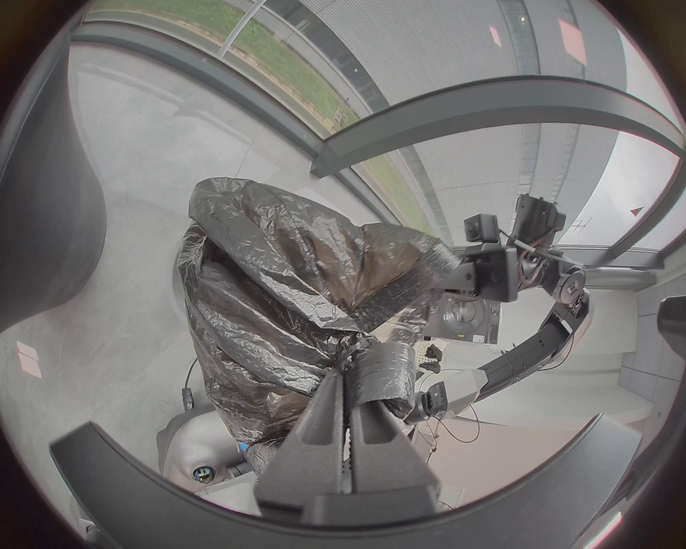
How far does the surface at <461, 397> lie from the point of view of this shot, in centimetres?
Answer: Roughly 34.3 centimetres.
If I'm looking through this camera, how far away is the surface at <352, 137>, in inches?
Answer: Roughly 23.9 inches.
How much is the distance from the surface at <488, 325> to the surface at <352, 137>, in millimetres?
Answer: Roughly 1790 millimetres.
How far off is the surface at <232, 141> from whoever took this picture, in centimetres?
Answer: Roughly 46.4 centimetres.
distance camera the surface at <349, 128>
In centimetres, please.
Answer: Roughly 62.8 centimetres.
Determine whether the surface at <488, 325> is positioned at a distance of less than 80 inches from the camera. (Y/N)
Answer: Y.
